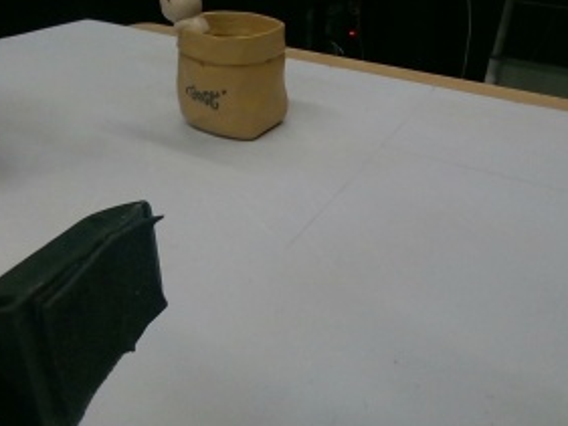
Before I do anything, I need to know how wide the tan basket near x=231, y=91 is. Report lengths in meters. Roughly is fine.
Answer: approx. 0.08 meters
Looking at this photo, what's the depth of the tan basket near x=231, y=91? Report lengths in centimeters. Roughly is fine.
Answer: approx. 31 centimeters
